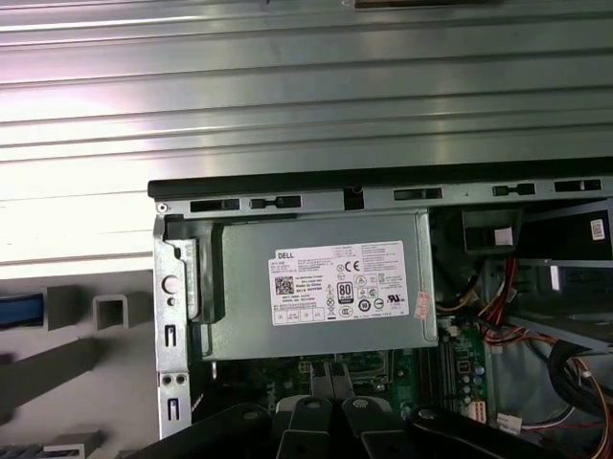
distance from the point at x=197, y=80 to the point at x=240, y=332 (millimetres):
282
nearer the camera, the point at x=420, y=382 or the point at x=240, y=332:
point at x=240, y=332
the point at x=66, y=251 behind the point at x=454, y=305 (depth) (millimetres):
57
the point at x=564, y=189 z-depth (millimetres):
212
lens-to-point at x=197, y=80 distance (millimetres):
383
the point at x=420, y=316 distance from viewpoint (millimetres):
215
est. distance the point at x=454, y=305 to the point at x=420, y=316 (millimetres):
116
